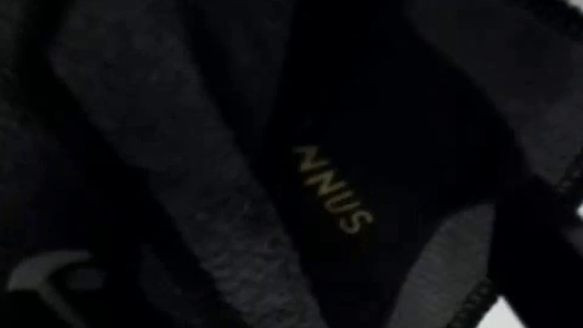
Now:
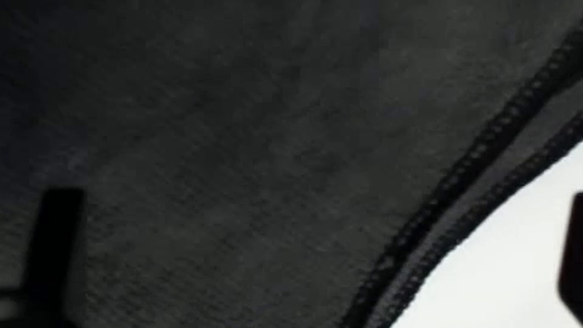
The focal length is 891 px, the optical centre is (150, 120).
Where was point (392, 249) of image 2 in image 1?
out of view
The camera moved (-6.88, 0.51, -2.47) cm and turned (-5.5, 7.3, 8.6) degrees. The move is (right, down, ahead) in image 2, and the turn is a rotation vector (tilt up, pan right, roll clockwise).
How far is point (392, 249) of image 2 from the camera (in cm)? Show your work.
In image 1: out of view, so can't triangulate
Depth by eye: about 22.5 cm
